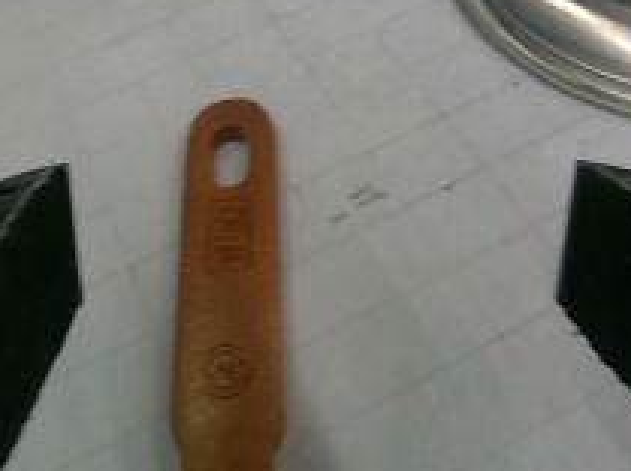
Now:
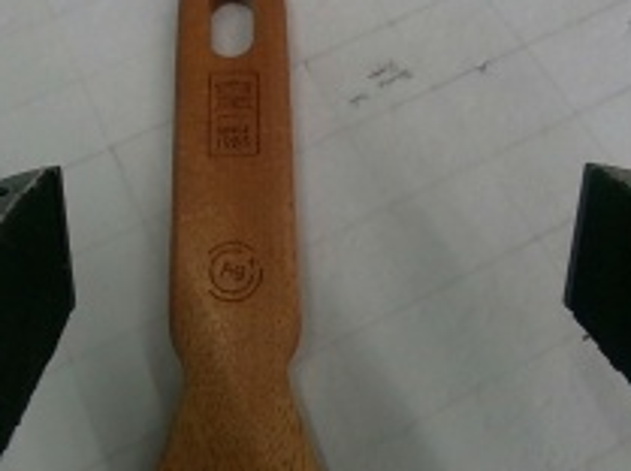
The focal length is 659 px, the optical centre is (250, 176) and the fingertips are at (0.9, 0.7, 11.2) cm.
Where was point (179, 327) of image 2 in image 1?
[180, 421]
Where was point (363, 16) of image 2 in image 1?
[344, 147]
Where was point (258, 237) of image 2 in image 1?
[247, 340]
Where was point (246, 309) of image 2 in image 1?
[236, 404]
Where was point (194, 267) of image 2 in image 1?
[193, 367]
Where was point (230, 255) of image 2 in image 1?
[223, 356]
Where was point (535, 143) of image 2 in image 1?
[497, 251]
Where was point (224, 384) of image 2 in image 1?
out of view
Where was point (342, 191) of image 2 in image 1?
[325, 299]
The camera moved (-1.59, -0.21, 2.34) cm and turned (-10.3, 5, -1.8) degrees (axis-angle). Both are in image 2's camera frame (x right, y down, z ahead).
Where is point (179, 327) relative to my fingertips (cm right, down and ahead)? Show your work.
Match in image 1: (180, 421)
Lens distortion: small
With the camera's turn undone = (180, 421) rotated by (10.3, -5, 1.8) degrees = (120, 292)
Parallax in x = 120 - 179 = -59 px
Pixels from centre = 120 - 250 = -130 px
Depth = (focal length × move right - pixels from centre × move ahead) / parallax = (659 × (-1.59) - (-130) × 2.34) / (-59) = (-1047.81 - (-304.2)) / (-59) = -743.61 / (-59) = 12.6 cm
Right of the camera = (x - centre x) × depth / focal length = (179 - 250) × 12.6 / 659 = -1.4 cm
Down from the camera = (y - centre y) × depth / focal length = (327 - 176) × 12.6 / 659 = 2.9 cm
Offset = (right, down, depth) - fingertips = (-1.4, 2.9, 12.6) - (0.9, 0.7, 11.2) = (-2.3, 2.2, 1.4) cm
Is that point where the fingertips would close? no
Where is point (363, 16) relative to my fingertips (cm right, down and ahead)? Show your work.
Match in image 1: (344, 147)
Lens distortion: small
With the camera's turn undone = (344, 147) rotated by (10.3, -5, 1.8) degrees = (290, 29)
Parallax in x = 290 - 363 = -73 px
Pixels from centre = 290 - 250 = 40 px
Depth = (focal length × move right - pixels from centre × move ahead) / parallax = (659 × (-1.59) - 40 × 2.34) / (-73) = (-1047.81 - 93.6) / (-73) = -1141.41 / (-73) = 15.6 cm
Right of the camera = (x - centre x) × depth / focal length = (363 - 250) × 15.6 / 659 = 2.7 cm
Down from the camera = (y - centre y) × depth / focal length = (16 - 176) × 15.6 / 659 = -3.8 cm
Offset = (right, down, depth) - fingertips = (2.7, -3.8, 15.6) - (0.9, 0.7, 11.2) = (1.8, -4.5, 4.4) cm
Is that point where the fingertips would close? no
